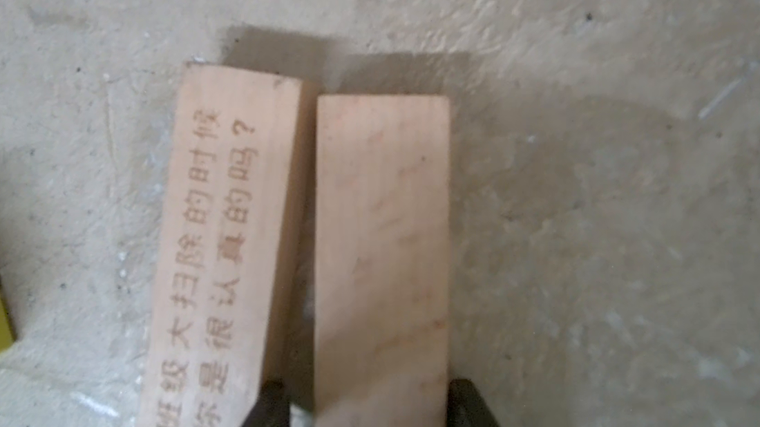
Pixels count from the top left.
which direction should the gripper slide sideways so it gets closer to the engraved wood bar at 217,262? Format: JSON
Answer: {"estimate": "left"}
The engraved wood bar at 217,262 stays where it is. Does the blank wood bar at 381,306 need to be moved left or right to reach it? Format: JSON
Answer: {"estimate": "left"}
